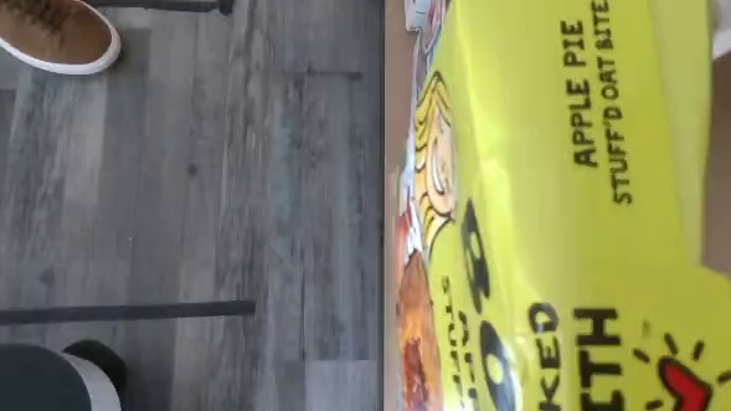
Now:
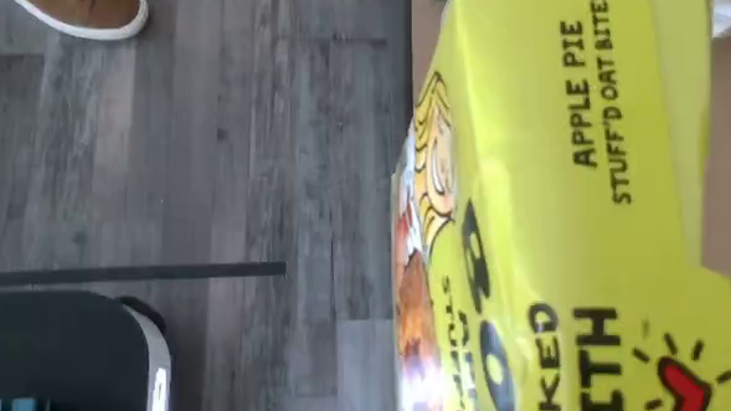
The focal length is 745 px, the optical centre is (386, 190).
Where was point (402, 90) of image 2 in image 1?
[377, 124]
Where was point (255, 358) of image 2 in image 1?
[222, 400]
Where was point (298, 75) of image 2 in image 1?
[271, 109]
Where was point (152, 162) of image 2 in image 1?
[121, 198]
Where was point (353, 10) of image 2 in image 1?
[328, 43]
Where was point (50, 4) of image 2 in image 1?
[20, 39]
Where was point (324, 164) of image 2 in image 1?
[296, 200]
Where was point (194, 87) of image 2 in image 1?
[165, 122]
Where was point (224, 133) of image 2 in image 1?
[195, 169]
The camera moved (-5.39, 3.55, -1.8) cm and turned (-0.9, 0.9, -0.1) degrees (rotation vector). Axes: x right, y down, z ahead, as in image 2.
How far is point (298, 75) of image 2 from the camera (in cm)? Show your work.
Match in image 1: (271, 109)
Lens distortion: small
Without the rotation = (271, 109) rotated by (0.9, -0.9, 0.1) degrees = (259, 97)
Shift in x = 259 - 298 = -39 px
Pixels from centre = 259 - 386 = -127 px
Depth = (focal length * move right - pixels from centre * move ahead) / shift = (745 * (-5.39) - (-127) * (-1.8)) / (-39) = (-4015.55 - 228.6) / (-39) = -4244.15 / (-39) = 108.8 cm
